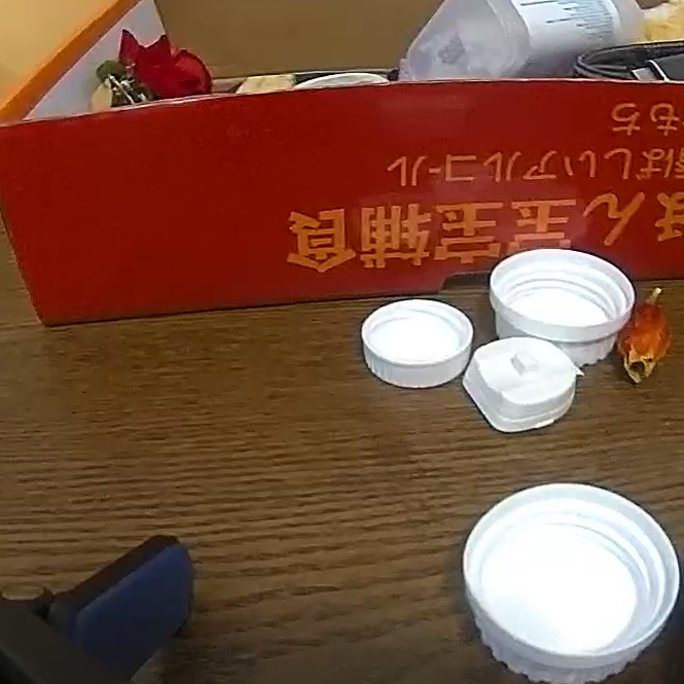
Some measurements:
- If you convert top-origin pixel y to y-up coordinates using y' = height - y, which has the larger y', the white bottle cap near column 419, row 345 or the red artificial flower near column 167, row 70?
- the red artificial flower
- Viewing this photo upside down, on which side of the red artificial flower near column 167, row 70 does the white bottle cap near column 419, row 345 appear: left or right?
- left
